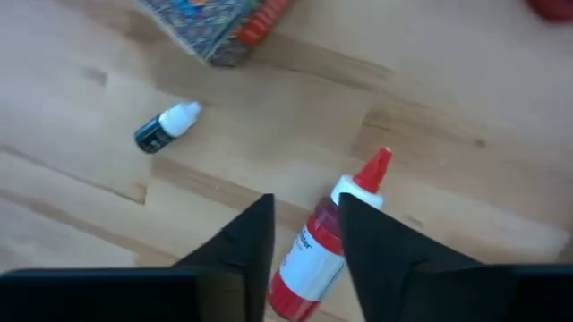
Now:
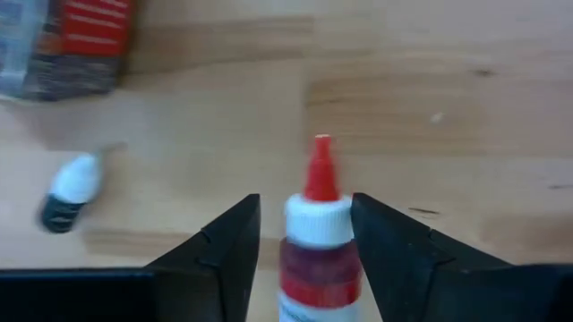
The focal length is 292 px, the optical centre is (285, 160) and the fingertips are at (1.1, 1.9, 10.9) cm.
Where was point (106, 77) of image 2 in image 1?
[240, 57]
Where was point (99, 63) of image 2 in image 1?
[244, 49]
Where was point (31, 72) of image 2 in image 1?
[220, 46]
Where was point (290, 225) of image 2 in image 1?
[334, 192]
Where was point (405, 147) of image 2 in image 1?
[416, 174]
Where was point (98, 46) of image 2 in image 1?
[250, 38]
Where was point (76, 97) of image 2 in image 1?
[221, 65]
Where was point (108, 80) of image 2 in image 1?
[239, 59]
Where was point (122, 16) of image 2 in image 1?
[270, 23]
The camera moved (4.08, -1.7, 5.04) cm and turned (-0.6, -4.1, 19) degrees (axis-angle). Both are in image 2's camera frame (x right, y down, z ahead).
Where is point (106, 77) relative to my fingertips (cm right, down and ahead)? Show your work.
In image 1: (240, 57)
Lens distortion: small
Corrected for the turn = (240, 57) rotated by (0.6, 4.1, -19) degrees = (230, 72)
Parallax in x = 230 - 106 = 124 px
Pixels from centre = 230 - 285 = -55 px
Depth = (focal length * move right - pixels from centre * move ahead) / parallax = (292 * 4.08 - (-55) * 5.04) / 124 = (1191.36 - (-277.2)) / 124 = 1468.56 / 124 = 11.8 cm
Right of the camera = (x - centre x) * depth / focal length = (106 - 285) * 11.8 / 292 = -7.2 cm
Down from the camera = (y - centre y) * depth / focal length = (77 - 160) * 11.8 / 292 = -3.4 cm
From the fingertips = (right, down, depth) - fingertips = (-7.2, -3.4, 11.8) - (1.1, 1.9, 10.9) = (-8.3, -5.3, 0.9) cm
Would the fingertips close on that exact spot? no
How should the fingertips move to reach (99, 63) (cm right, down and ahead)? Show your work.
In image 1: (244, 49)
Lens distortion: small
Corrected for the turn = (244, 49) rotated by (0.6, 4.1, -19) degrees = (231, 63)
Parallax in x = 231 - 99 = 132 px
Pixels from centre = 231 - 285 = -54 px
Depth = (focal length * move right - pixels from centre * move ahead) / parallax = (292 * 4.08 - (-54) * 5.04) / 132 = (1191.36 - (-272.16)) / 132 = 1463.52 / 132 = 11.1 cm
Right of the camera = (x - centre x) * depth / focal length = (99 - 285) * 11.1 / 292 = -7.1 cm
Down from the camera = (y - centre y) * depth / focal length = (63 - 160) * 11.1 / 292 = -3.7 cm
From the fingertips = (right, down, depth) - fingertips = (-7.1, -3.7, 11.1) - (1.1, 1.9, 10.9) = (-8.2, -5.6, 0.2) cm
Would the fingertips close on that exact spot? no
